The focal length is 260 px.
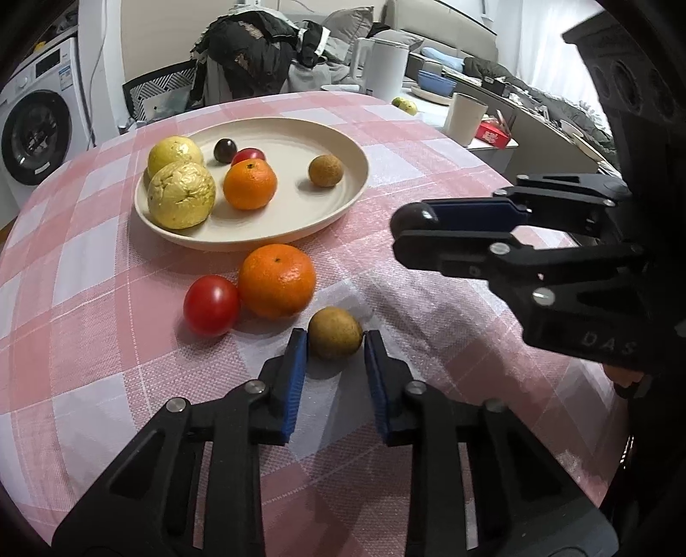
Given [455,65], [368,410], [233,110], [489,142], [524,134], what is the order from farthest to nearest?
1. [455,65]
2. [524,134]
3. [489,142]
4. [233,110]
5. [368,410]

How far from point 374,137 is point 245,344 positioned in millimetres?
344

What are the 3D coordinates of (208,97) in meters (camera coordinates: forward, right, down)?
(1.270, -0.811, -1.089)

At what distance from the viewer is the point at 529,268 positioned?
0.297 feet

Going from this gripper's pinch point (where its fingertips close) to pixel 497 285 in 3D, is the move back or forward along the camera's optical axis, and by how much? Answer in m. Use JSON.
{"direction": "back", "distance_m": 0.030}

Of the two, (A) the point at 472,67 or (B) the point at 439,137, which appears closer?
(B) the point at 439,137

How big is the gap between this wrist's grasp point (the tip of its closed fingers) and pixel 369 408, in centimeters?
4.9

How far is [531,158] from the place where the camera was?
0.98 meters

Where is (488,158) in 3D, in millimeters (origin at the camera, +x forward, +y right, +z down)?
(830, 589, -427)

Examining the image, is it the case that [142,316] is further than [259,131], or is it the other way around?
[259,131]

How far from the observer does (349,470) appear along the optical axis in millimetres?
110

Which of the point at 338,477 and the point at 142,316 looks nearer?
the point at 338,477

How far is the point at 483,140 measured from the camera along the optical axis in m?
0.79

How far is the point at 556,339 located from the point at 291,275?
0.449 feet

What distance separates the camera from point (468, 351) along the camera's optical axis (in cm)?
16.2

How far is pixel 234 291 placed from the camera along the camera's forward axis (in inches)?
5.71

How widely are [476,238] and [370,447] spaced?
12.1 cm

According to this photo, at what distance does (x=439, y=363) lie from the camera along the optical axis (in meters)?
0.15

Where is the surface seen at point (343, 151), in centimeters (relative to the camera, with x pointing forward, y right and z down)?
(27.5, 0.8, -13.2)

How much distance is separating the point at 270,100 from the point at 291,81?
1045 mm

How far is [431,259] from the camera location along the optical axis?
126mm

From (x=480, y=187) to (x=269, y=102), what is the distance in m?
0.42

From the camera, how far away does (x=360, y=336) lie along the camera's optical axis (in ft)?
0.46

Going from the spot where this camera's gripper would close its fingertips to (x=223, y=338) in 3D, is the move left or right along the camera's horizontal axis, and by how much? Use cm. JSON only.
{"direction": "left", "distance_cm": 7.0}

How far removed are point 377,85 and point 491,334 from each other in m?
1.07

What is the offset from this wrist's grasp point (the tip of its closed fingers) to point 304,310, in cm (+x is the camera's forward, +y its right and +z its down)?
(2.7, -1.9, -1.0)

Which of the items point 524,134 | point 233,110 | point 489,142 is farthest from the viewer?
point 524,134
